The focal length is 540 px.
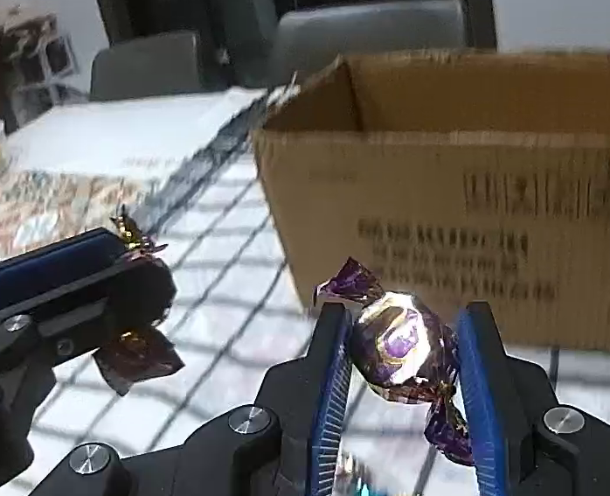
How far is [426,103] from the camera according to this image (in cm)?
40.4

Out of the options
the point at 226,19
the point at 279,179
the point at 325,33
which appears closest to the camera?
the point at 279,179

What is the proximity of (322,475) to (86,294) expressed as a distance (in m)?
0.086

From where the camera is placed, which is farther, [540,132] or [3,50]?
[3,50]

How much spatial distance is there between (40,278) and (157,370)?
47 mm

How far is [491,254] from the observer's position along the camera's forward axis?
0.287 metres

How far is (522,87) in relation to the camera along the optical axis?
35.6 centimetres

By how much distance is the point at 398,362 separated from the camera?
11.4cm

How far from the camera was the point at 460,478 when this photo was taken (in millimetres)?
269

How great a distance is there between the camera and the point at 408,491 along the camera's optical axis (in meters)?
0.273

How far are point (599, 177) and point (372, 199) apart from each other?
0.415ft

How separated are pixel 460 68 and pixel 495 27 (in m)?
1.166

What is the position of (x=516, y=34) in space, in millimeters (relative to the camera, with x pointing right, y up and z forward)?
(579, 591, 1333)

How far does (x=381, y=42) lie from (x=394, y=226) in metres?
0.597

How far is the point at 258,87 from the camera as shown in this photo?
2009mm

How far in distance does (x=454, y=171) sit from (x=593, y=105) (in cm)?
15.9

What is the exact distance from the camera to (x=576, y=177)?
0.761ft

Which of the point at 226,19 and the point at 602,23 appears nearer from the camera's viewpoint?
the point at 602,23

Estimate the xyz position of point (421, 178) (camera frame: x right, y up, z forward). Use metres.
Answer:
(0.061, 0.036, 0.278)

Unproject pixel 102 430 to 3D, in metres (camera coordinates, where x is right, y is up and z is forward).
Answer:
(-0.153, -0.137, 0.364)

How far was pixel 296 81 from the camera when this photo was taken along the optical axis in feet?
2.931

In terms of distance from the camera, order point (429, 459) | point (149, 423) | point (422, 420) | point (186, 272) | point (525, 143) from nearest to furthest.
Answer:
point (525, 143), point (429, 459), point (422, 420), point (149, 423), point (186, 272)

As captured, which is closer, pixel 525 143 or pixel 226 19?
pixel 525 143
